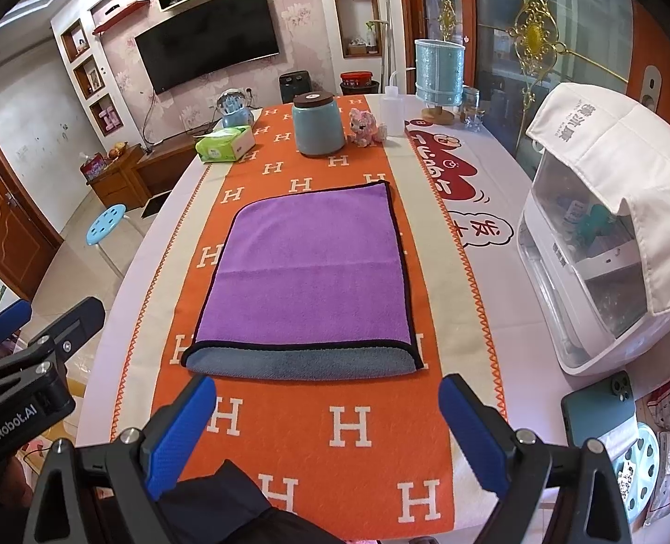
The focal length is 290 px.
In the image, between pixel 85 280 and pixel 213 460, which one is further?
pixel 85 280

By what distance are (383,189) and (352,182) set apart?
0.077m

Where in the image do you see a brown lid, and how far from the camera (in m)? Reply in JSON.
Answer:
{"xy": [314, 98], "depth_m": 0.541}

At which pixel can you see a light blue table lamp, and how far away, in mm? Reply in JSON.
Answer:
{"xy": [438, 74], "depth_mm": 574}

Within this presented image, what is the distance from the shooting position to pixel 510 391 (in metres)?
0.269

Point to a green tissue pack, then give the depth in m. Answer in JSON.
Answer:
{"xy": [225, 145], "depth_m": 0.636}

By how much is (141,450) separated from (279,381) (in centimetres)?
27.0

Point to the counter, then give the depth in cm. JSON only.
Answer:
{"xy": [480, 217], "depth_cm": 45.2}

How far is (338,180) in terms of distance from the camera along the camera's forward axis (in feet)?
1.810

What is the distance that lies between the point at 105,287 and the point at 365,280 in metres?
2.039

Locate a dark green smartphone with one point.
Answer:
(598,412)

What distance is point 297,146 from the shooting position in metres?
0.639

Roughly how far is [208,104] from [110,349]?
7.594 feet

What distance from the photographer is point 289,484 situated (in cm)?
23.7

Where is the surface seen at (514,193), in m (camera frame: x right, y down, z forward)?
(0.371, -0.169, 0.491)

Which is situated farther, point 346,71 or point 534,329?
point 346,71

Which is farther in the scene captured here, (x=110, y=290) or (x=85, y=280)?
(x=85, y=280)

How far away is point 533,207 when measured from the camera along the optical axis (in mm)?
309

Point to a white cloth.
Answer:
(661, 207)

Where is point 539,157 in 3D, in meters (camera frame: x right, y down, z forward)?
(0.575, -0.337, 0.604)

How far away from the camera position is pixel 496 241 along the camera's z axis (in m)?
0.413

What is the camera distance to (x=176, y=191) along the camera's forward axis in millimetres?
641

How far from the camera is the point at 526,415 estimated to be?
246mm
